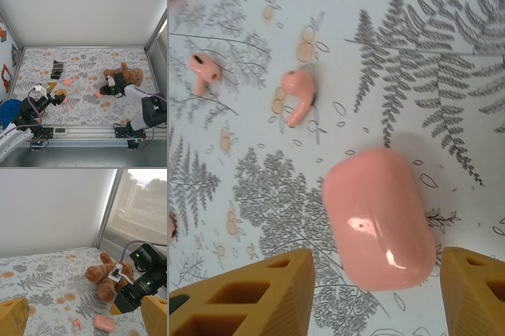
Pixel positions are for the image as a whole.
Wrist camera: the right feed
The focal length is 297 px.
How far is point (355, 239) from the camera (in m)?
0.13
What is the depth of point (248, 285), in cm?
7.2
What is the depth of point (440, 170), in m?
0.12
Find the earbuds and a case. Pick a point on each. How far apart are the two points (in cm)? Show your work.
Earbuds: pixel (295, 93), depth ≈ 15.5 cm
Case: pixel (379, 216), depth ≈ 11.9 cm
Offset across the image ≈ 7.2 cm
Depth offset = 15.5 − 11.9 = 3.6 cm
Straight-line distance = √(offset across the image² + depth offset²) = √(7.2² + 3.6²) = 8.0 cm
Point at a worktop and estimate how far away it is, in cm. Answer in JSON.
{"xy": [472, 20], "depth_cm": 11.6}
